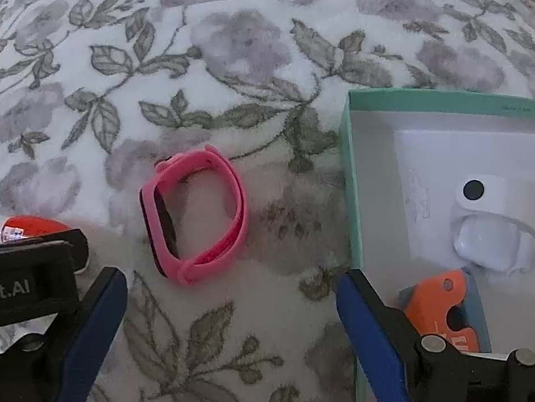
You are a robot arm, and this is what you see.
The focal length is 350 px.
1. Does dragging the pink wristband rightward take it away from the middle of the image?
no
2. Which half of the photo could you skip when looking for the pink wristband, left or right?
right
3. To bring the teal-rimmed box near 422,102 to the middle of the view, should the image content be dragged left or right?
left
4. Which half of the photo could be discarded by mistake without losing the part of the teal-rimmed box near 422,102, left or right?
left
